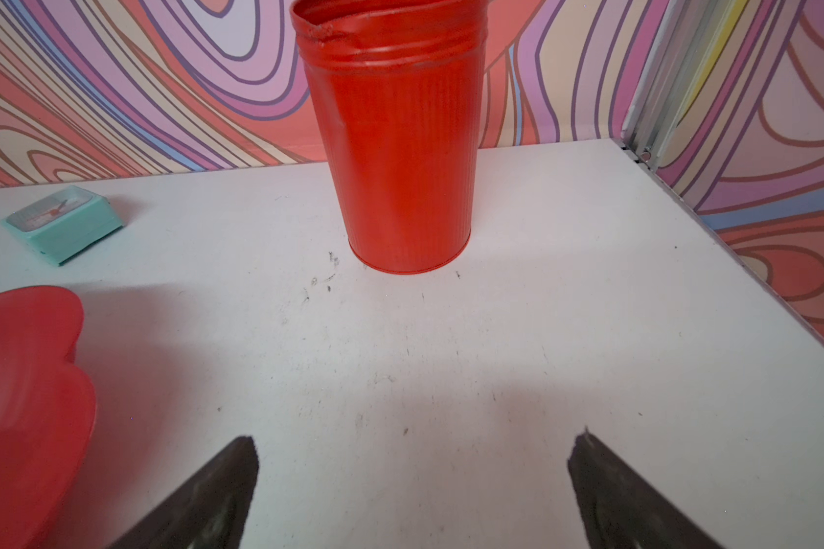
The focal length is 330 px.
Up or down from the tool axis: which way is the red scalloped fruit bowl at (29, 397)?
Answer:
Down.
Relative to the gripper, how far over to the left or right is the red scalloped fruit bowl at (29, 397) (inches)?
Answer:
6.9 in left.
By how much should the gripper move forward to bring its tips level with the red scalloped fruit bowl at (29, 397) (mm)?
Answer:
48 mm.
